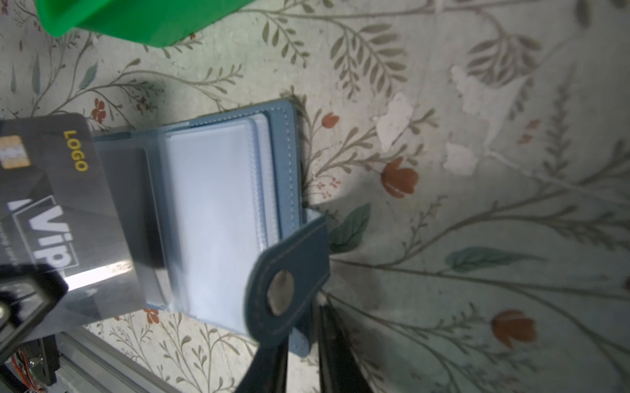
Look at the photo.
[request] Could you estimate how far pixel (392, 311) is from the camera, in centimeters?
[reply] roughly 8.6 centimeters
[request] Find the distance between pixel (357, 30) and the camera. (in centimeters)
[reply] roughly 7.7 centimeters
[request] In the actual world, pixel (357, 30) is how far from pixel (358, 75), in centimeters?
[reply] roughly 1.4 centimeters
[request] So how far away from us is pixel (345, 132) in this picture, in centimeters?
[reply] roughly 8.4 centimeters
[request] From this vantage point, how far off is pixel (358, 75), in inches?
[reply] roughly 3.1 inches
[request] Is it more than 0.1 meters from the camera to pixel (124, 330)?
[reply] yes
